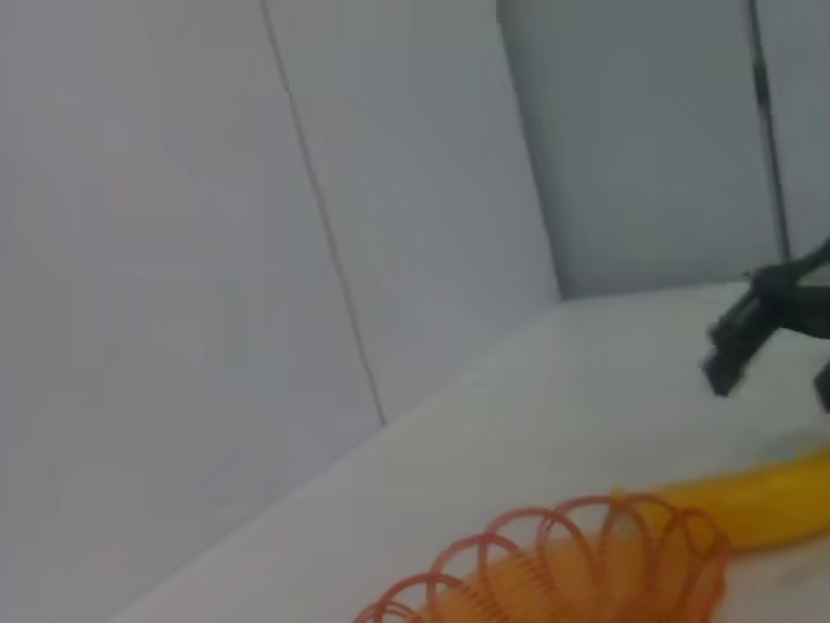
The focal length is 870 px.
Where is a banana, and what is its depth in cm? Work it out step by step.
Location: (770, 497)
Opposite edges: (749, 470), (768, 548)
Span in pixels = √((768 - 749)² + (548 - 470)²) = 80 px
Actual span ≈ 3.9 cm
Distance = focal length · actual span / span in pixels = 870 · 3.9 / 80 = 42.4 cm
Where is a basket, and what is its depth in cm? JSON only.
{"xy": [554, 606], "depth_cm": 39.0}
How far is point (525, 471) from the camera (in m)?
0.600
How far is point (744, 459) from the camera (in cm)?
52.7
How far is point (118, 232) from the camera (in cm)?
57.8
